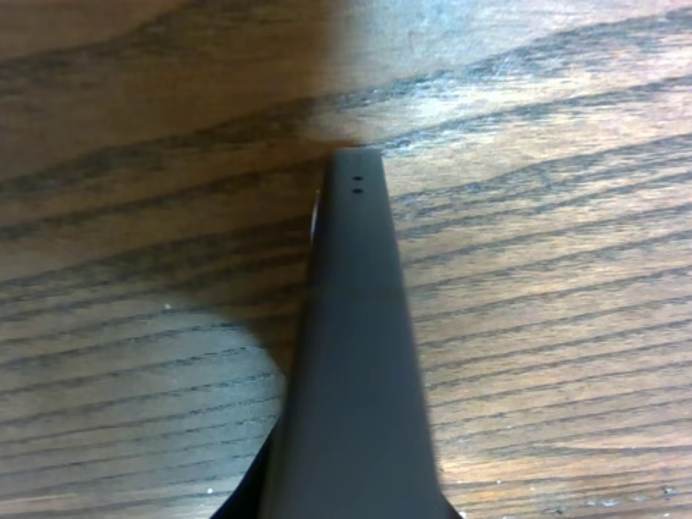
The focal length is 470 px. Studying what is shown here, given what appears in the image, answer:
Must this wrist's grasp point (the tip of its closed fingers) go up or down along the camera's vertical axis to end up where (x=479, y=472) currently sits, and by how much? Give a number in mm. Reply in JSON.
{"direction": "down", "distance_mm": 24}

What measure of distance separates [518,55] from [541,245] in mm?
36

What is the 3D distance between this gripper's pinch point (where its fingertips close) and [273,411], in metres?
0.015

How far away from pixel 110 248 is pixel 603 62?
87mm

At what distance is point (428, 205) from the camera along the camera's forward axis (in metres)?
0.084

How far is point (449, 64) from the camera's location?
0.072 meters

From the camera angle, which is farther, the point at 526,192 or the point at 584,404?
the point at 584,404

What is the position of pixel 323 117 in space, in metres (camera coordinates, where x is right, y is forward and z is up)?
(-0.004, 0.073, 0.022)

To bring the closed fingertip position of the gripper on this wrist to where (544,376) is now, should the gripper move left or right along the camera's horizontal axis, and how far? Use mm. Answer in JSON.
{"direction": "right", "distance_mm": 53}

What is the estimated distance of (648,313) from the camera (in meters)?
0.106

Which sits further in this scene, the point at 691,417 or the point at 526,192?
the point at 691,417

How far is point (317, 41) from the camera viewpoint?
68 millimetres

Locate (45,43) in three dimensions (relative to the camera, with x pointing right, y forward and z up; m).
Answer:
(-0.042, 0.062, 0.030)

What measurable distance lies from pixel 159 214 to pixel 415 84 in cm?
4.7

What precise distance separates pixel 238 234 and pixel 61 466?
2.95 inches

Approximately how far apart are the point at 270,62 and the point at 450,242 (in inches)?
1.78

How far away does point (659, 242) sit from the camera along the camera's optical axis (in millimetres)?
96

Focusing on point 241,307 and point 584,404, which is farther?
point 584,404

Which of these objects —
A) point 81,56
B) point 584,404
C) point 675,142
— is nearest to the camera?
point 81,56

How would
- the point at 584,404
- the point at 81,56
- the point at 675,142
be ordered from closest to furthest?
the point at 81,56, the point at 675,142, the point at 584,404

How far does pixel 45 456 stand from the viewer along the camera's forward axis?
0.103 m

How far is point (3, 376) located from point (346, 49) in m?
0.090

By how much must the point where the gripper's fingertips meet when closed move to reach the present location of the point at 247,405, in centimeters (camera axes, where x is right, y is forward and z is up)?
(-1.6, 0.8, 0.1)

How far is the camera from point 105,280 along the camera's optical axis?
82mm

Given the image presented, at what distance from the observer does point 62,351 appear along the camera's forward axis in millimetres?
89

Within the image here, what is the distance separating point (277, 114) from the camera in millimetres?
72

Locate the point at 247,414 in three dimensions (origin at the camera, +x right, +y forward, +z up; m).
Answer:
(-0.022, 0.105, -0.035)
